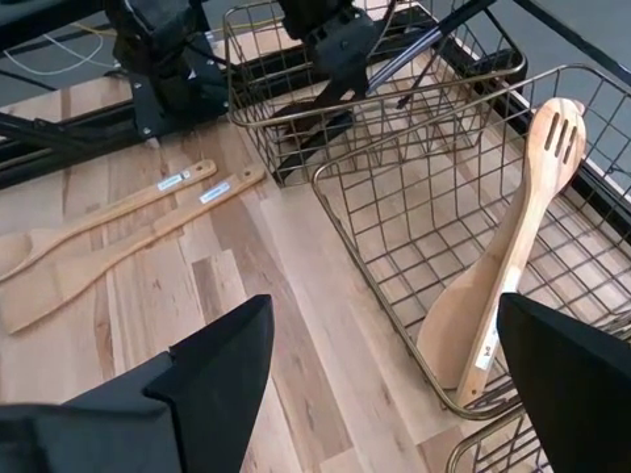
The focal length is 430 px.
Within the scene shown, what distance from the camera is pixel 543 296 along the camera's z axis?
37.1 cm

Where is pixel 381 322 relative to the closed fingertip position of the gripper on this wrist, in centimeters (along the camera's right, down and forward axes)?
(4.1, 6.0, 27.6)

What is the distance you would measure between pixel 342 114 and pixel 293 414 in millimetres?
314

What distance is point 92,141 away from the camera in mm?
561

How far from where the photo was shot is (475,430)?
1.048 ft

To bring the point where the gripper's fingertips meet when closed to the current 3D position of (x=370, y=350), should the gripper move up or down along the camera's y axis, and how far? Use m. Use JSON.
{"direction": "down", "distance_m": 0.081}

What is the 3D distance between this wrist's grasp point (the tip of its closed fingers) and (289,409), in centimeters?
27.9

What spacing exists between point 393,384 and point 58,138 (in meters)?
0.487

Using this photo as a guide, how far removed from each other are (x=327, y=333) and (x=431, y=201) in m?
0.177

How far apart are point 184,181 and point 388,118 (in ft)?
0.854

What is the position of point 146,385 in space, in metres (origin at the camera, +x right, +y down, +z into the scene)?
(-0.024, 0.022, 0.064)

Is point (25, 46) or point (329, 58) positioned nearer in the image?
point (329, 58)

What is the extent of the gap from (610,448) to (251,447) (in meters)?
0.323

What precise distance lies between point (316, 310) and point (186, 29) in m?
0.352

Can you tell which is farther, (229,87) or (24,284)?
(229,87)

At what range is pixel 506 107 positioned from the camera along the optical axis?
0.501 metres

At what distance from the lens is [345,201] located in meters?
0.441

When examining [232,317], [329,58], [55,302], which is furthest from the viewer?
[55,302]

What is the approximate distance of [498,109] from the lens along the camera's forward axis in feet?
1.688

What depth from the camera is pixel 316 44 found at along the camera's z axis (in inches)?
13.72

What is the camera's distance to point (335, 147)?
0.521 m

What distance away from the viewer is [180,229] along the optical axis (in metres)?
0.485

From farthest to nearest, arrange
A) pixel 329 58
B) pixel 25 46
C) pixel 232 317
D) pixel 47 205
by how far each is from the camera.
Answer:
pixel 25 46, pixel 47 205, pixel 329 58, pixel 232 317

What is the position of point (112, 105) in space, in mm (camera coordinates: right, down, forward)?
(-274, -177, 600)

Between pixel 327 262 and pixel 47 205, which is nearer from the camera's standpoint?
pixel 327 262

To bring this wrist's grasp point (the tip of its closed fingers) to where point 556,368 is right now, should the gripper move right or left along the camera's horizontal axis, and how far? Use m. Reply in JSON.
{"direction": "right", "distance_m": 0.026}

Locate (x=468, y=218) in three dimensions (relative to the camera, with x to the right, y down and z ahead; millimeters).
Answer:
(160, -19, 432)
